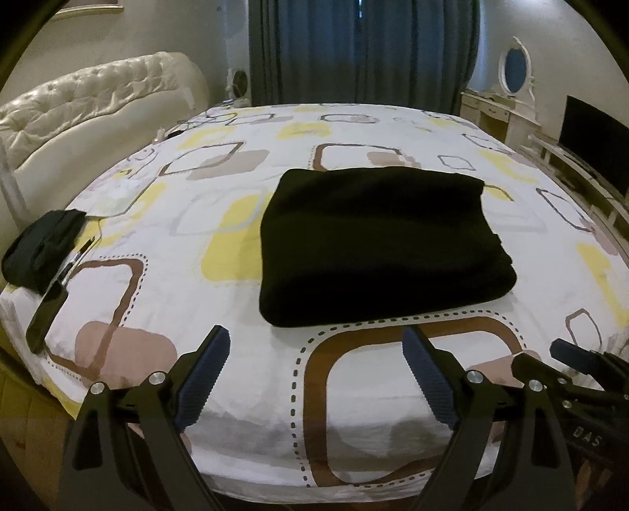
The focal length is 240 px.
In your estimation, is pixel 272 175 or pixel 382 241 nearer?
pixel 382 241

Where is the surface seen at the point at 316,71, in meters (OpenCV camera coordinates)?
(-0.003, -2.321, 2.262)

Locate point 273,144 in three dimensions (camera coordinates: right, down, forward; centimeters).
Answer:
(-12.7, -35.0, 65.0)

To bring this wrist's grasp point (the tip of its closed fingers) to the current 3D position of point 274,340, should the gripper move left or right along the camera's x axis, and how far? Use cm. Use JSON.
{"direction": "left", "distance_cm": 3.9}

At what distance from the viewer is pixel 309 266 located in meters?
0.20

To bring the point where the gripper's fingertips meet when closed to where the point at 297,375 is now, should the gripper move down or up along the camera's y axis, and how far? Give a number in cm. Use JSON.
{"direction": "down", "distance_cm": 6.2}

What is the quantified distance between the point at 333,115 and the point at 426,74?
95.24 inches

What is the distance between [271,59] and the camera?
2.13 metres

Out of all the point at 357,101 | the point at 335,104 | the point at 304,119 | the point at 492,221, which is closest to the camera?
the point at 492,221

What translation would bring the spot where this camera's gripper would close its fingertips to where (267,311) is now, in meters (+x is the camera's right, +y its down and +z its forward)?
(-0.044, 0.010, 0.079)

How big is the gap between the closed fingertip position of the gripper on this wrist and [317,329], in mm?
97

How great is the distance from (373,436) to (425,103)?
3.45m

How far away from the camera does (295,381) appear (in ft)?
0.61

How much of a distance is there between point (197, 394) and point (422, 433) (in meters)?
0.19

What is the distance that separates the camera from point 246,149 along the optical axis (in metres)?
0.63

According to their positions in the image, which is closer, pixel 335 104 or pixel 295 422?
pixel 295 422

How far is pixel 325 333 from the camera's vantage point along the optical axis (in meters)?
0.22

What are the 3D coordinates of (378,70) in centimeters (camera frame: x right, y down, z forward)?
(76.2, -234.3, 218.1)

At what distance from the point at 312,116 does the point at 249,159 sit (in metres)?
0.59

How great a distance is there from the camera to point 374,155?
563 millimetres

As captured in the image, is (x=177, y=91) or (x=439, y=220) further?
(x=177, y=91)

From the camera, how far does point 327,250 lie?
21.7 cm

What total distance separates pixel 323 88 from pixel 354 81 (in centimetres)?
40.2

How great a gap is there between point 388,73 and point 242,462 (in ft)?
11.03

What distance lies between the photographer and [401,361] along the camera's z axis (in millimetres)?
195

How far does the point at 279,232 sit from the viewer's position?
25.1 cm

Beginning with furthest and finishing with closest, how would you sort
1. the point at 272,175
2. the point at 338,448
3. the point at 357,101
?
the point at 357,101 > the point at 272,175 > the point at 338,448
